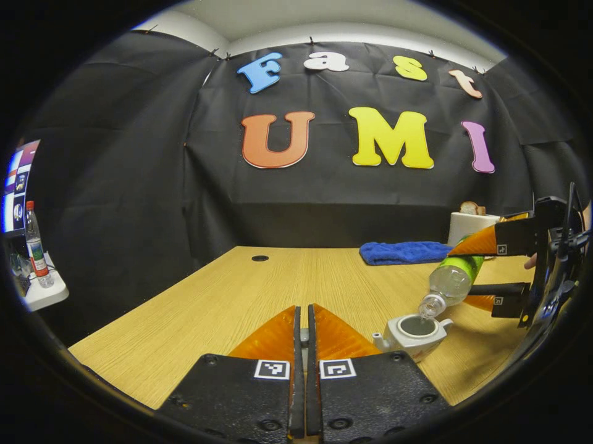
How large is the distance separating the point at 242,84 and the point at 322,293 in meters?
0.993

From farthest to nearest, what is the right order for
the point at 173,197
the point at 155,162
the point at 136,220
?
1. the point at 173,197
2. the point at 155,162
3. the point at 136,220

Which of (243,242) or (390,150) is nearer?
(390,150)

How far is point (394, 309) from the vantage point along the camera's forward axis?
253 mm

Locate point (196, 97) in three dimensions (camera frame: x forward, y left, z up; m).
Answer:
(0.658, 0.482, 0.678)

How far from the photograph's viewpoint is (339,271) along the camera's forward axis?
17.49 inches

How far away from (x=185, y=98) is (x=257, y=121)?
40.2 cm

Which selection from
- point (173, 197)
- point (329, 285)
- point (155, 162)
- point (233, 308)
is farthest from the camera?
point (173, 197)

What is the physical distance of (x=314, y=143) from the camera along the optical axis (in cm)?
64.3

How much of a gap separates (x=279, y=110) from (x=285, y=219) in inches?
19.73

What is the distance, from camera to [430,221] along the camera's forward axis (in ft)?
1.939

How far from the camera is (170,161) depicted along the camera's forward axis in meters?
0.611

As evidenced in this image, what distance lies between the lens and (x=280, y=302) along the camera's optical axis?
0.301 meters

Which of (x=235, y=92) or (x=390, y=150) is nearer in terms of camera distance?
(x=390, y=150)

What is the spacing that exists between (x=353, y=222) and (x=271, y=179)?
327mm

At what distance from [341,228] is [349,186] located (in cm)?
16.3

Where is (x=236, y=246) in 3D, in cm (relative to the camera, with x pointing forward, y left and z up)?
(68.0, 21.9, -10.3)

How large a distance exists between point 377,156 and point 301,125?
0.305 m

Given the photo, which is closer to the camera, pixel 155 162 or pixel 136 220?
pixel 136 220

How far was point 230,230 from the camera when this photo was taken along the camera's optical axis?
2.350 feet

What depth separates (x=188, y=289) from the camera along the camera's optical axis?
12.57 inches

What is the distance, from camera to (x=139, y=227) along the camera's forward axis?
51.4 centimetres

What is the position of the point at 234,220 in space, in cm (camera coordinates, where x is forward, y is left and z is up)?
(69.8, 23.0, 0.7)
